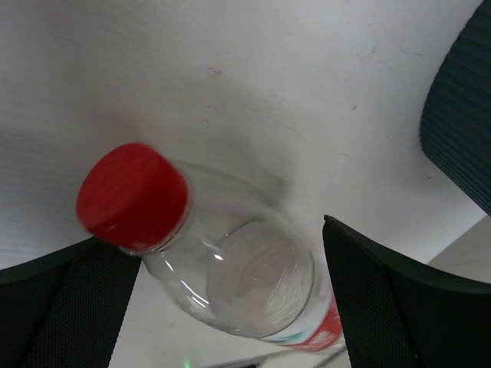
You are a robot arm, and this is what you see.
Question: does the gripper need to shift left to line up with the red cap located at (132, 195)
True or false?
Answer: true

